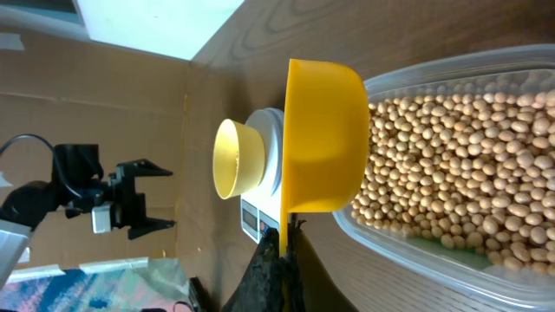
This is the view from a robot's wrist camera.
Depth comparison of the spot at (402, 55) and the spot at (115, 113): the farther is the spot at (115, 113).
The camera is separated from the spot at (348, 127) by 0.097 metres.
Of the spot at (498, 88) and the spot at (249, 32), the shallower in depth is the spot at (498, 88).
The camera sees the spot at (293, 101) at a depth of 0.095 metres.
